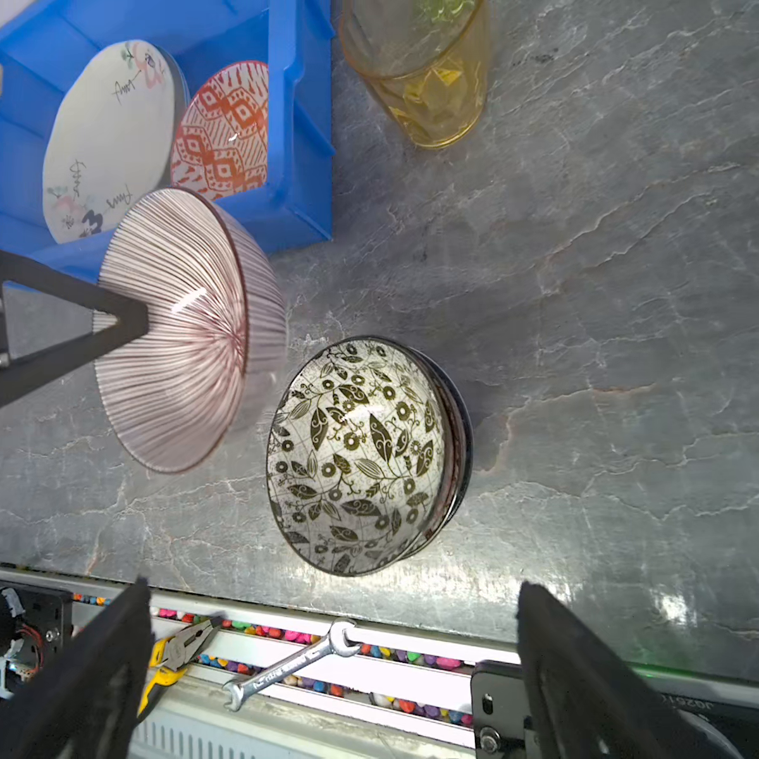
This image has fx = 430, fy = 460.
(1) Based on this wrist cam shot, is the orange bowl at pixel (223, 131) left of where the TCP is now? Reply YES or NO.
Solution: YES
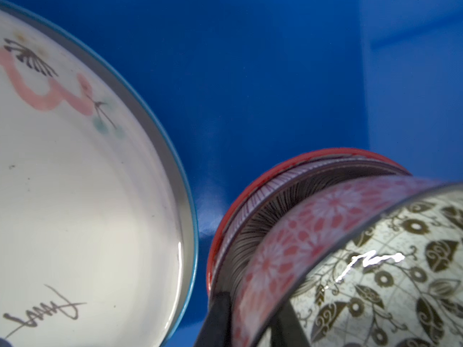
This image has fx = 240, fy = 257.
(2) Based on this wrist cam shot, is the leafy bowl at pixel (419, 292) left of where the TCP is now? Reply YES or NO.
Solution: NO
